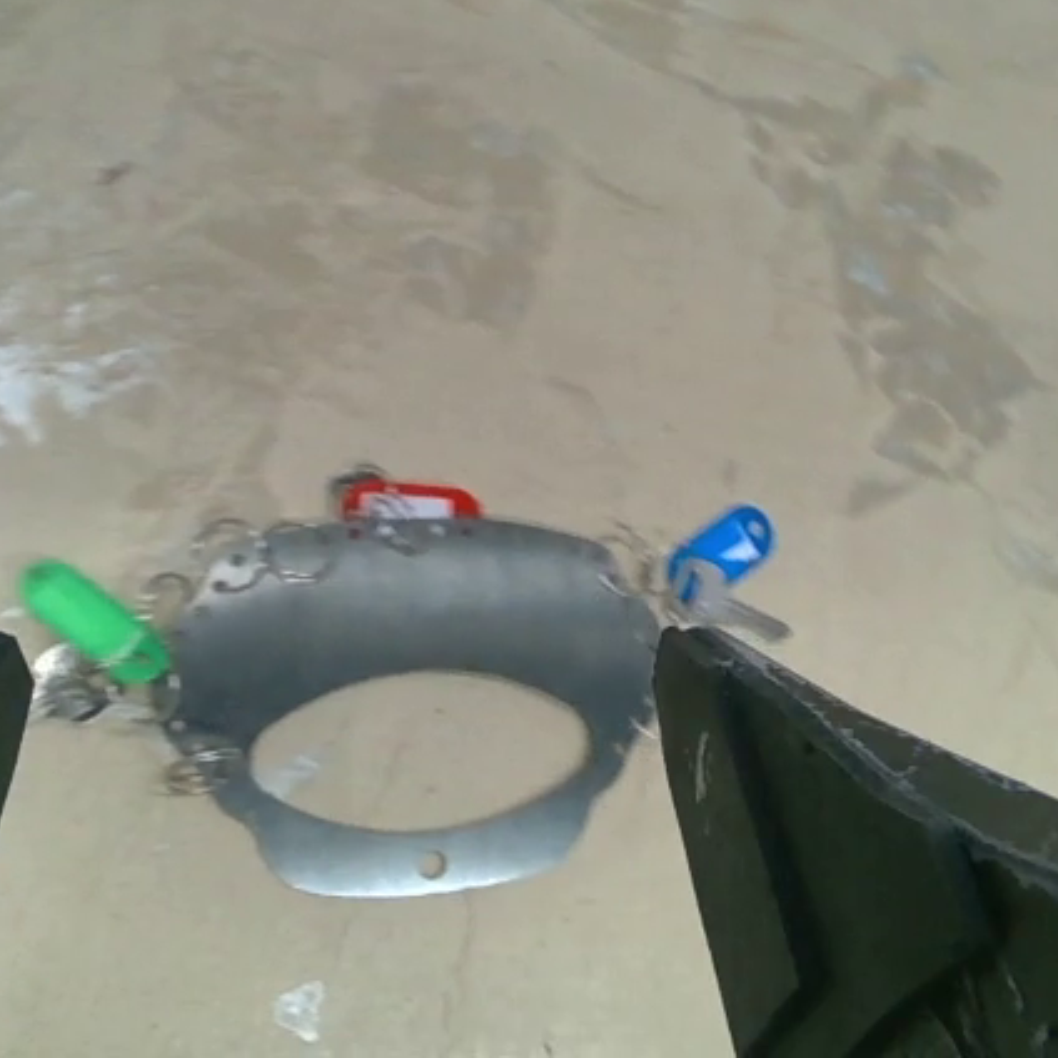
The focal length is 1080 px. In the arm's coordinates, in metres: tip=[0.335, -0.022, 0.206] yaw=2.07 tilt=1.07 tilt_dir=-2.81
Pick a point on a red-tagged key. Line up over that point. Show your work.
Red-tagged key: pixel (378, 497)
Where the gripper would land: (194, 667)
Gap right in the image: about 0.057 m
Gap up in the image: about 0.055 m
Image right, in the arm's axes = (cos(yaw), sin(yaw)) = (cos(2.07), sin(2.07)) = (-0.479, 0.878)
Image up, in the arm's axes = (-sin(yaw), cos(yaw)) = (-0.878, -0.479)
Move = gap right * image right + gap up * image up = 0.057 * (-0.479, 0.878) + 0.055 * (-0.878, -0.479) = (-0.076, 0.024) m
Goal = tip + move = (0.335, -0.022) + (-0.076, 0.024) = (0.259, 0.002) m
Length of the move = sqrt((-0.076)^2 + 0.024^2) = 0.080 m
Already lined up (within 0.02 m)? 0.080 >= 0.02, so no
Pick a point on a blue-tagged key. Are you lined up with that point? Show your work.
Blue-tagged key: pixel (729, 547)
Where the gripper would land: (194, 667)
Gap right in the image: about 0.191 m
Gap up in the image: about 0.044 m
Image right, in the arm's axes = (cos(yaw), sin(yaw)) = (cos(2.07), sin(2.07)) = (-0.479, 0.878)
Image up, in the arm's axes = (-sin(yaw), cos(yaw)) = (-0.878, -0.479)
Move = gap right * image right + gap up * image up = 0.191 * (-0.479, 0.878) + 0.044 * (-0.878, -0.479) = (-0.130, 0.147) m
Goal = tip + move = (0.335, -0.022) + (-0.130, 0.147) = (0.205, 0.125) m
Length of the move = sqrt((-0.130)^2 + 0.147^2) = 0.196 m
Lined up (within 0.02 m)? 0.196 >= 0.02, so no
